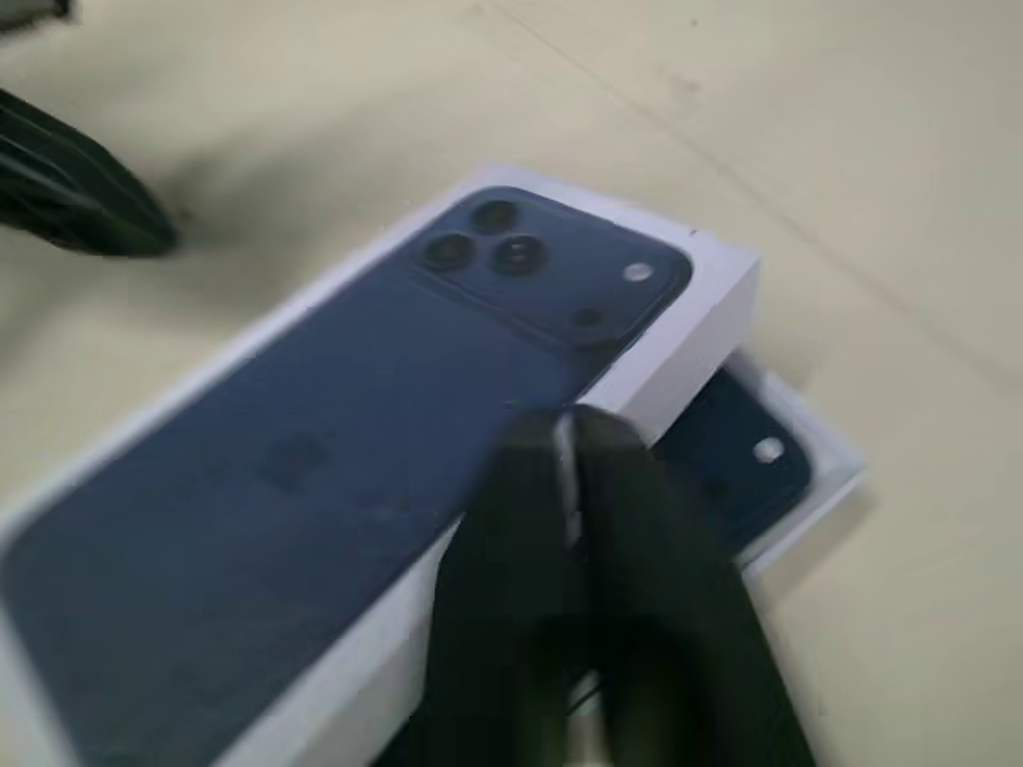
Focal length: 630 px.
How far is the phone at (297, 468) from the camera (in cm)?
11.9
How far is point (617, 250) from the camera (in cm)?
13.8
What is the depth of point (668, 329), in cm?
12.1
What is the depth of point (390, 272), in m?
0.145
